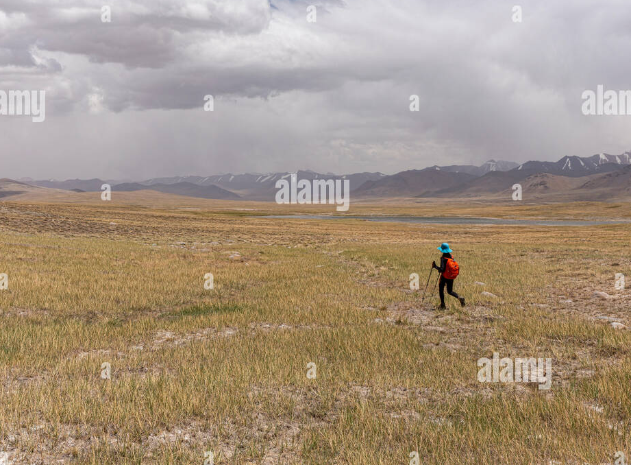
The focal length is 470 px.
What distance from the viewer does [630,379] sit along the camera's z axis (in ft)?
30.4

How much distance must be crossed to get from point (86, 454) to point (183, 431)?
1400 millimetres

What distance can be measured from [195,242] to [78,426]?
47047 mm

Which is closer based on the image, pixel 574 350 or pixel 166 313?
pixel 574 350

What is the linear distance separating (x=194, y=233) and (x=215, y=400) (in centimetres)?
6542

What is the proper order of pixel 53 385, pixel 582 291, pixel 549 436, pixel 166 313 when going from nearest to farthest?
pixel 549 436, pixel 53 385, pixel 166 313, pixel 582 291

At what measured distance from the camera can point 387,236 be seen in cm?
7498

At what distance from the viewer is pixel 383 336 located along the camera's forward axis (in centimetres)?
1338

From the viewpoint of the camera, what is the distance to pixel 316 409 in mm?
8309

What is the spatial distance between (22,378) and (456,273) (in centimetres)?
1353

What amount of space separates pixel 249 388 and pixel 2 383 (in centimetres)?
500

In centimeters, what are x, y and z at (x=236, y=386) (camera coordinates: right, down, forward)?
(-158, 305, 930)

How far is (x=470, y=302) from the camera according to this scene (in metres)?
19.1

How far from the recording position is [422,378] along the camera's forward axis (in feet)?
32.6

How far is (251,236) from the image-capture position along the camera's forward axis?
7145 centimetres

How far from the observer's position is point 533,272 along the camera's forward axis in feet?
93.7

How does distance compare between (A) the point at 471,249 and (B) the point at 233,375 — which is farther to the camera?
(A) the point at 471,249

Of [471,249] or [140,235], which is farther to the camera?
[140,235]

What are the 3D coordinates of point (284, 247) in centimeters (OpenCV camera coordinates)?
(-328, 164, 4942)

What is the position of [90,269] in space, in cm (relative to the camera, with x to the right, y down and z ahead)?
(-1279, 213, 2653)

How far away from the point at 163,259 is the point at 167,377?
81.9ft

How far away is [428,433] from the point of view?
704cm

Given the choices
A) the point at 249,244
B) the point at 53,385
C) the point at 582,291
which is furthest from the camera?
the point at 249,244
